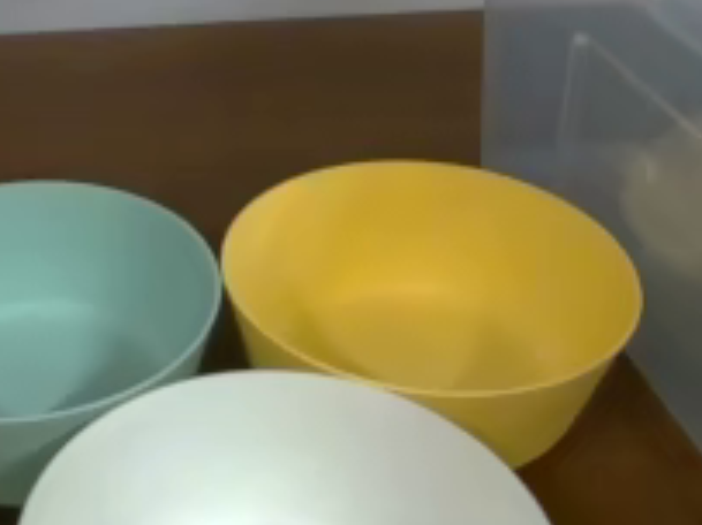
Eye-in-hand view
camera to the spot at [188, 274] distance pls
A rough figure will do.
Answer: 0.35 meters
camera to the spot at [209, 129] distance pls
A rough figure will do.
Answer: 0.51 meters
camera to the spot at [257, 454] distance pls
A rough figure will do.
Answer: 0.29 meters
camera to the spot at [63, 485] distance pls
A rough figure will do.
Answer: 0.26 meters
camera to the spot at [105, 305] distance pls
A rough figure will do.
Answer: 0.38 meters
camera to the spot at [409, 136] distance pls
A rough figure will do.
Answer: 0.51 meters
